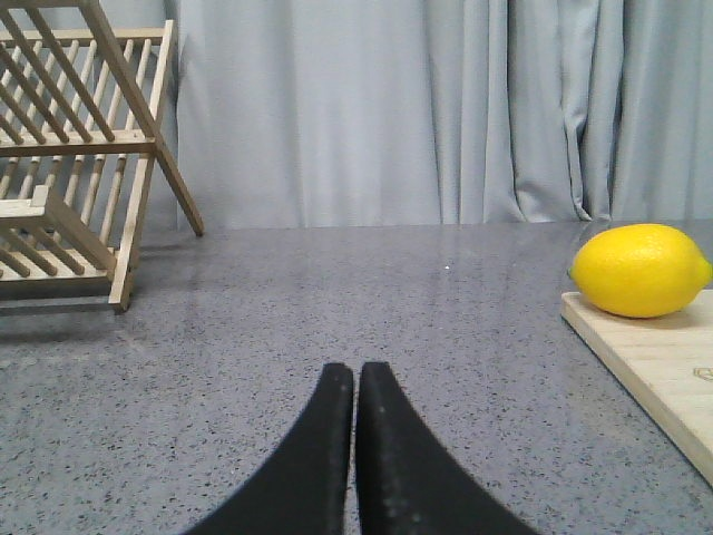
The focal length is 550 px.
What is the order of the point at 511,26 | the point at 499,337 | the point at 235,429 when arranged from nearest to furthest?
1. the point at 235,429
2. the point at 499,337
3. the point at 511,26

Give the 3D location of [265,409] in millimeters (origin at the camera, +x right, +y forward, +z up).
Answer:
(-55, 331, -99)

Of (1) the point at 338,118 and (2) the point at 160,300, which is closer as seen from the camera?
(2) the point at 160,300

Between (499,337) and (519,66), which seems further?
(519,66)

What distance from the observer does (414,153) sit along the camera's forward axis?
2.468 ft

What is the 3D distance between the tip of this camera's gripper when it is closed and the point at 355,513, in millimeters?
153

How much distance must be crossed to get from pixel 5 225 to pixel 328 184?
1.478 ft

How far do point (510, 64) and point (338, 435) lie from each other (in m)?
0.720

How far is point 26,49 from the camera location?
0.447 meters

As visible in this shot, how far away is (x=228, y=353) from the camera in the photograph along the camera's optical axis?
40.4 centimetres

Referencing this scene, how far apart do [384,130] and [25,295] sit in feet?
1.517

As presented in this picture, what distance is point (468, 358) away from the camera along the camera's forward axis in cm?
38.4

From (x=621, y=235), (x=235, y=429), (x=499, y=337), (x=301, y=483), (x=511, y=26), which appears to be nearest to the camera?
(x=301, y=483)

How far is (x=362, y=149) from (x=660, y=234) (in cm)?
45.1

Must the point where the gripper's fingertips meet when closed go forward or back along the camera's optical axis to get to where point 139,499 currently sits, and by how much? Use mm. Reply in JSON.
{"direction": "forward", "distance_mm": 145}

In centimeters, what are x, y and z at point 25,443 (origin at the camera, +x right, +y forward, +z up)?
(-18.4, 30.7, -10.9)

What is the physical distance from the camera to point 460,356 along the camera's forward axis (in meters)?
0.389

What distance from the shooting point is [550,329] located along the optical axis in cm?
42.6

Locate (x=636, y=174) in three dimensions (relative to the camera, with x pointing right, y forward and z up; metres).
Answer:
(0.379, 0.751, 0.096)

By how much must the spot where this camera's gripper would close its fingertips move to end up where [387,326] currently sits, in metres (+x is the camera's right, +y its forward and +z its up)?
(0.025, 0.325, -0.032)

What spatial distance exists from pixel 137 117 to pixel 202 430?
0.346 metres

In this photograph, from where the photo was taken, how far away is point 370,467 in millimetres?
89

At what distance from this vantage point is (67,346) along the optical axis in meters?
0.426

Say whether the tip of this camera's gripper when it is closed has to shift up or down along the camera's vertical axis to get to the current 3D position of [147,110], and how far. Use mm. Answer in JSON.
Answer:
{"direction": "up", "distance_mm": 165}

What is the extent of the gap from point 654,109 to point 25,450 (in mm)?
774

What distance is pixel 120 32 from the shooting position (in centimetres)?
69.4

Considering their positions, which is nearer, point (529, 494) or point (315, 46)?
point (529, 494)
